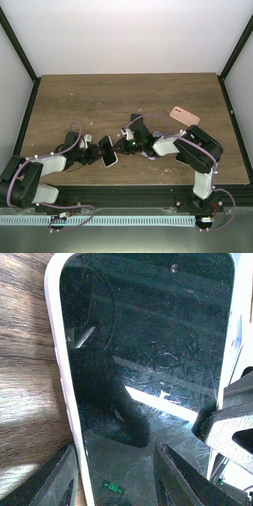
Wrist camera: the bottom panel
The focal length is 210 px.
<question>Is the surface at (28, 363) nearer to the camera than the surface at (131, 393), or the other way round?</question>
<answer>surface at (28, 363)</answer>
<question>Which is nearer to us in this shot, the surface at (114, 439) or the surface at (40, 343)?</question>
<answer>surface at (40, 343)</answer>
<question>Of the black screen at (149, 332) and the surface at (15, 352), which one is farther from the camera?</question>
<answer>black screen at (149, 332)</answer>
